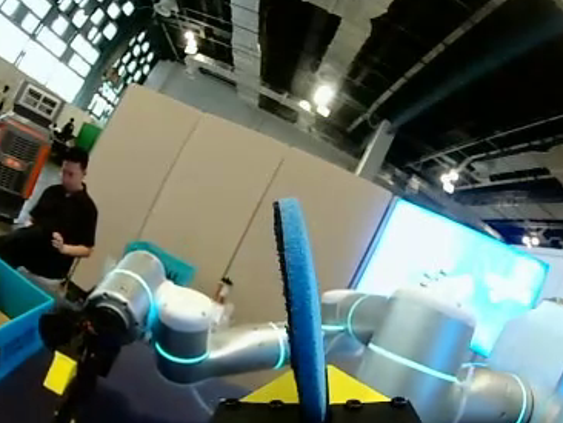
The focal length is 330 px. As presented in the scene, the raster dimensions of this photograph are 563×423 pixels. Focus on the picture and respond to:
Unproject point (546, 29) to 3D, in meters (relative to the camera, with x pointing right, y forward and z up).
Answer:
(3.269, 2.645, 2.507)

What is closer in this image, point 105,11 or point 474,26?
point 474,26

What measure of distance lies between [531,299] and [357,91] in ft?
19.59

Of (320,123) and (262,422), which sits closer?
(262,422)

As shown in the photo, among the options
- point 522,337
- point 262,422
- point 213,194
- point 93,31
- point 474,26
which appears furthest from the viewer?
point 93,31

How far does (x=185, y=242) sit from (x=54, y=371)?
6.840ft

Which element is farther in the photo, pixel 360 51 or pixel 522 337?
pixel 360 51

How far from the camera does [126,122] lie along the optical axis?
2418 mm

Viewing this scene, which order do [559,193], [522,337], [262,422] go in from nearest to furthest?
1. [262,422]
2. [522,337]
3. [559,193]

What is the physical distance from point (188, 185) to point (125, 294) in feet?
6.44

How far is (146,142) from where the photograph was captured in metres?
2.39

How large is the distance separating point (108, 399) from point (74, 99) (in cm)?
741.0

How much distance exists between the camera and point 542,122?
13.406ft

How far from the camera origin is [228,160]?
2337mm

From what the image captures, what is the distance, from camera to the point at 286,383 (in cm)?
9.7

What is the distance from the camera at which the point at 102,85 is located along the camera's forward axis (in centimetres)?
654.4

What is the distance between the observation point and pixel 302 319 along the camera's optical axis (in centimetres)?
8.2

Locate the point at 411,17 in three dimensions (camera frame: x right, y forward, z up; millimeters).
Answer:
(1898, 4135, 3092)

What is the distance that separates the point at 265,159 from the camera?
7.598 ft

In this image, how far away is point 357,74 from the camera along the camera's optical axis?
605.2 cm

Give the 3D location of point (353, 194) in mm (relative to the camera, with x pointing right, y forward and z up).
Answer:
(488, 2196, 119)

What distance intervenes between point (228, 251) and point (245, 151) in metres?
0.72

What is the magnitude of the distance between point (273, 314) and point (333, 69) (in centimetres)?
528.1
